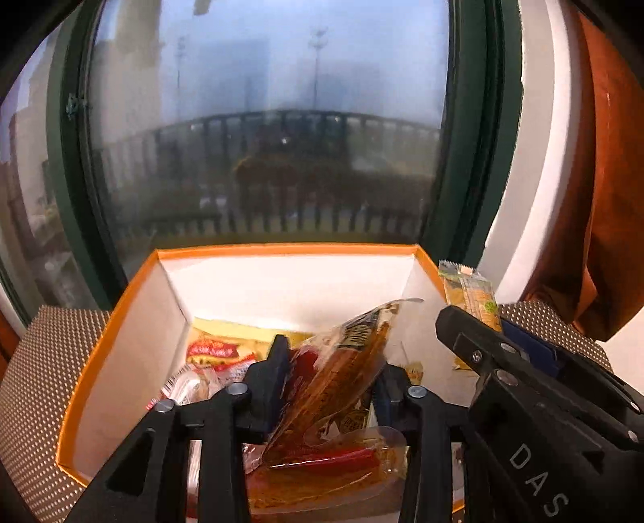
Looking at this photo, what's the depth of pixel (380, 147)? Looks like 405 millimeters.
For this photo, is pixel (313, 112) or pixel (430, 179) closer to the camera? Pixel (313, 112) sits closer.
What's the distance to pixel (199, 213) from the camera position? The depth is 443 millimeters.
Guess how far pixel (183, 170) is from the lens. 384 millimeters.
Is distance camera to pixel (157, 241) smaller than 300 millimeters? nope
